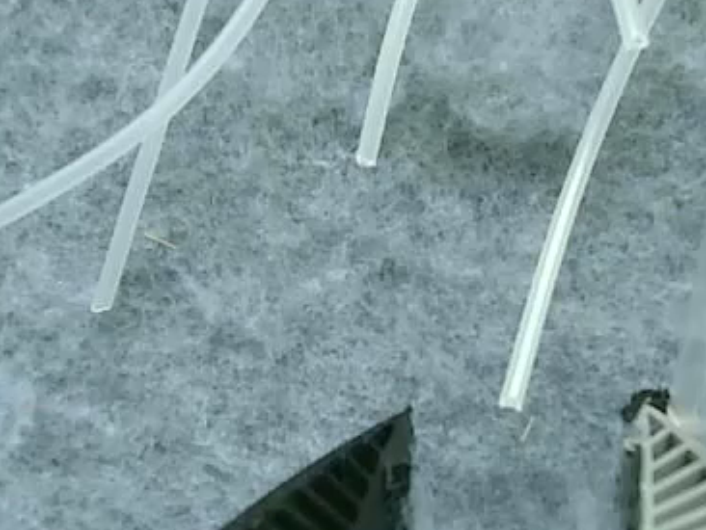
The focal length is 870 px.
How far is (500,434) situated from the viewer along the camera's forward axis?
0.132 metres

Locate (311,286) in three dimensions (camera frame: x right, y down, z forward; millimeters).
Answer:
(-7, 3, 142)

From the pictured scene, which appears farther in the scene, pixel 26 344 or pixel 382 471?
pixel 26 344

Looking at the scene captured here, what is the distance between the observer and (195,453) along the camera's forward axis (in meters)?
0.144

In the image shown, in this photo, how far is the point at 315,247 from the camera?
5.59 inches

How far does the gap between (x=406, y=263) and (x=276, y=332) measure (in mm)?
24

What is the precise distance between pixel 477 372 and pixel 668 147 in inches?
1.78

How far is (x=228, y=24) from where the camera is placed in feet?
0.491

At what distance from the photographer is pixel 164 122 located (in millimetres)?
151

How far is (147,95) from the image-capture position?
15.2 cm

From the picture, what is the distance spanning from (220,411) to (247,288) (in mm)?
21

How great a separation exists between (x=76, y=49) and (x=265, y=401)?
0.069 metres

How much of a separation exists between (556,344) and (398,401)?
26mm

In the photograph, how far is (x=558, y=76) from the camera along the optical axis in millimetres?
135

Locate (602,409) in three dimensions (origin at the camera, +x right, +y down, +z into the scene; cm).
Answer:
(3.8, 2.2, 12.8)

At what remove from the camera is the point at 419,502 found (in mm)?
134

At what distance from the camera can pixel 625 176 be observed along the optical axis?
131 millimetres

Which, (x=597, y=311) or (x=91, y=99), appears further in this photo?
(x=91, y=99)

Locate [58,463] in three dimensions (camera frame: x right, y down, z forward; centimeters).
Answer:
(-4.9, 3.3, 15.0)

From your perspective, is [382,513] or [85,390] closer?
[382,513]

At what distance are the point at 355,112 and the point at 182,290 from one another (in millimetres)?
41
